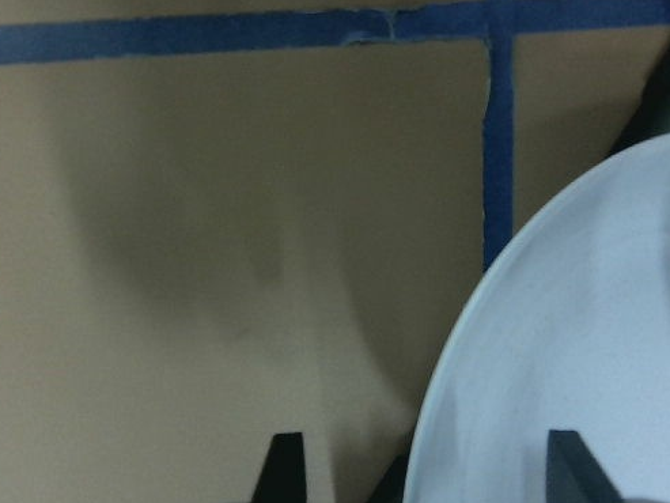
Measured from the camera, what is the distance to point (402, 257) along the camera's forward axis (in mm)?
195

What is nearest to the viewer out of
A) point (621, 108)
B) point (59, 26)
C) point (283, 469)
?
point (283, 469)

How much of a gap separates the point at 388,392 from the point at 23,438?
0.374 feet

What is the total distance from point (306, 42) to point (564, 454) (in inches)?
4.85

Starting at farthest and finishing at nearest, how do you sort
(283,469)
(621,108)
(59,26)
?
(621,108)
(59,26)
(283,469)

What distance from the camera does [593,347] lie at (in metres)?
0.184

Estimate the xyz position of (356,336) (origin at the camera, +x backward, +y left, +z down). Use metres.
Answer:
(-0.202, -0.007, 0.027)

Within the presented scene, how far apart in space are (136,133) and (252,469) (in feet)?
0.375

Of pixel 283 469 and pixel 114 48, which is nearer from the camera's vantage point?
pixel 283 469

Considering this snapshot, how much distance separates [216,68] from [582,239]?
4.37 inches

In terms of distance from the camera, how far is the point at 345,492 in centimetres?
22.0

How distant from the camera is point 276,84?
176mm

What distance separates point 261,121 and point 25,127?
62 millimetres

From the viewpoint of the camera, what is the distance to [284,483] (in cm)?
13.1

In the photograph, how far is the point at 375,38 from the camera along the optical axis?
0.573ft

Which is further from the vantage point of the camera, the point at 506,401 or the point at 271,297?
the point at 271,297

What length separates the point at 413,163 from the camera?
7.35 inches

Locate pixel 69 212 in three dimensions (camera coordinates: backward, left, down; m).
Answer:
(-0.181, 0.074, -0.011)

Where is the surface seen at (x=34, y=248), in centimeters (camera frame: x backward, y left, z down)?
(-18.3, 8.4, -0.1)

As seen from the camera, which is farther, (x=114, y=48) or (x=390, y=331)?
(x=390, y=331)

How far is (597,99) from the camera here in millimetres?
186

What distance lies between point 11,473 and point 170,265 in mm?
85

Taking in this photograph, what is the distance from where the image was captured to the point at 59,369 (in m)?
0.195
